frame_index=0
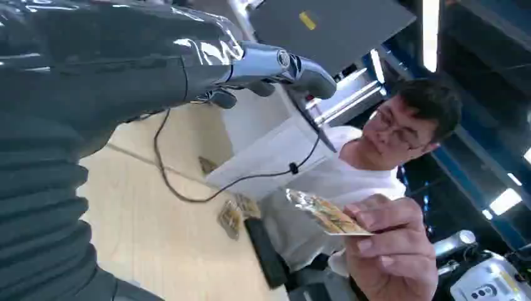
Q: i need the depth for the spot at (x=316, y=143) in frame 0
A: 570 mm
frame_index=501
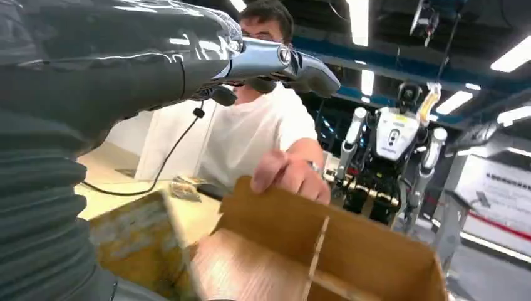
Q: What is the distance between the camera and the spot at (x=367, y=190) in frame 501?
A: 1960 mm
